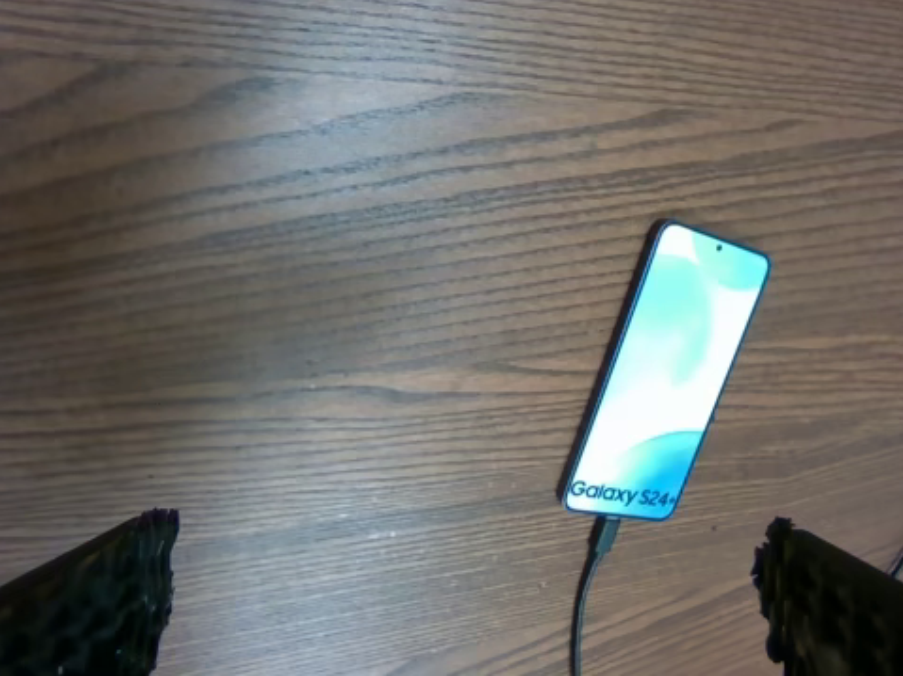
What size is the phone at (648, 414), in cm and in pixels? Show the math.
Physical size: about 15.5 cm
Endpoints: (611, 514), (715, 238)
Size in pixels = sqrt((715 - 611)^2 + (514 - 238)^2) = 295 px
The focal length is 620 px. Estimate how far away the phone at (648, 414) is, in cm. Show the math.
Distance = focal length * physical size / size in pixels = 620 * 15.5 / 295 = 32.6 cm
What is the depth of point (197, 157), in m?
0.225
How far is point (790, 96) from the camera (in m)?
0.307
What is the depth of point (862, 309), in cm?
36.7
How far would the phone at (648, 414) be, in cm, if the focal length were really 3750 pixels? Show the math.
Distance = focal length * physical size / size in pixels = 3750 * 15.5 / 295 = 197.0 cm
